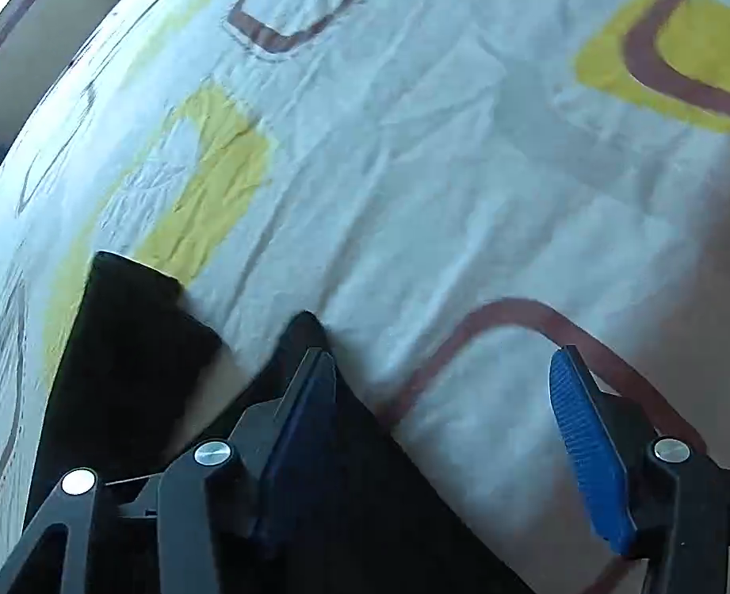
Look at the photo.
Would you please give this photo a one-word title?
Fabric
If you measured straight from the point at 138,372 to the sheet at 479,197 with a ruler, what would you get? Reply in plain English.
~17.3 cm
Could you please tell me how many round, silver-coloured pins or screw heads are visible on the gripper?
There are three round, silver-coloured pins or screw heads visible on the gripper.
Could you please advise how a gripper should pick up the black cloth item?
Pinch a raised fold or edge of the black cloth gently and lift it slowly, so that the patterned fabric underneath isn't pulled along.
